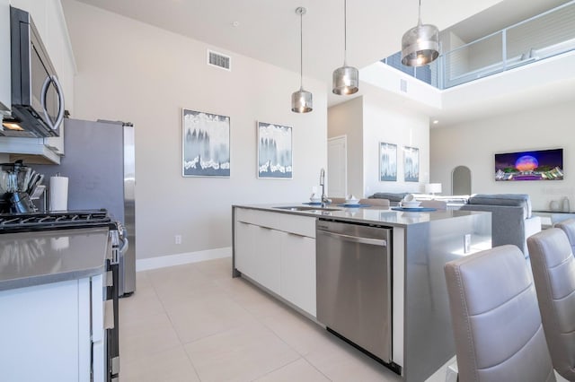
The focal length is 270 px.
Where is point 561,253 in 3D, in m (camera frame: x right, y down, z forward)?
(1.06, 0.24, 1.02)

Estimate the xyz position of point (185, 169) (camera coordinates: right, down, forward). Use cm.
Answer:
(-149, -31, 388)

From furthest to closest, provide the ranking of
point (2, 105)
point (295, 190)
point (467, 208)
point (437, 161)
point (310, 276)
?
point (437, 161), point (295, 190), point (467, 208), point (310, 276), point (2, 105)

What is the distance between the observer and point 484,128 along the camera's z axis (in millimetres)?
7809

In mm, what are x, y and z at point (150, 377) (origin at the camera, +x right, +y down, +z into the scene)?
(-814, 1108, 1577)

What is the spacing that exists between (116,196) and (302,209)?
1.85 meters

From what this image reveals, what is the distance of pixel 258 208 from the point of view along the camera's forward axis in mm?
2717

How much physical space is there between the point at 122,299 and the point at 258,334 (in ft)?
5.08

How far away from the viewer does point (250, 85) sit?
4.55 m

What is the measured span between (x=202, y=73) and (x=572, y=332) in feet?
14.9

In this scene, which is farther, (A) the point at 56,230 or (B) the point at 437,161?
(B) the point at 437,161

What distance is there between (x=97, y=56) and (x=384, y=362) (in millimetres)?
4345

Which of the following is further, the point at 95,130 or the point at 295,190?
the point at 295,190

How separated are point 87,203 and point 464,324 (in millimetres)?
2972

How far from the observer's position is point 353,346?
1820 mm

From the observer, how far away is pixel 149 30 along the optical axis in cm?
366

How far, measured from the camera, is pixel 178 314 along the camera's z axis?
2355mm

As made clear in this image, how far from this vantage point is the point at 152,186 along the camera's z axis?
364 cm

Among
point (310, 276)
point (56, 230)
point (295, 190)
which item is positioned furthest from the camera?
point (295, 190)

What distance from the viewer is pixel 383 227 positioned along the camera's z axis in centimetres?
152

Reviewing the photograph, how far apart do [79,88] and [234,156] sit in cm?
213

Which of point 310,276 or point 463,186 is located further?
point 463,186

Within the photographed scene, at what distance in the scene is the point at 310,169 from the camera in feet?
17.6
